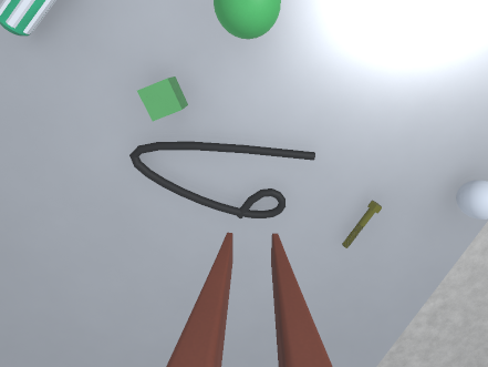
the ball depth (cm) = 15.6
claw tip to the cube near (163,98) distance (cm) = 11.3
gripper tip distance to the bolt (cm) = 14.1
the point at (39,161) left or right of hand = left
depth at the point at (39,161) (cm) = 21.9
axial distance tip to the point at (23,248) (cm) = 9.7
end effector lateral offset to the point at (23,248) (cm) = left: 18.9
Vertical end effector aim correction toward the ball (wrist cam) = up
